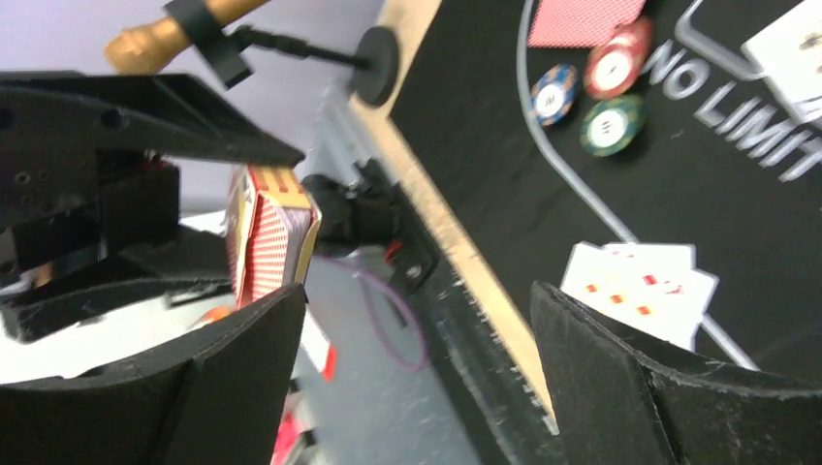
- As a shutter curtain closes across the frame starting from the right, which is hidden last, the playing card at [783, 48] or the red-backed card at [575, 23]? Return JSON.
- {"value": "the red-backed card"}
- To drag the playing card at [783, 48] away from the red-backed card at [575, 23], should I pull it rightward in the picture? Return JSON.
- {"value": "yes"}
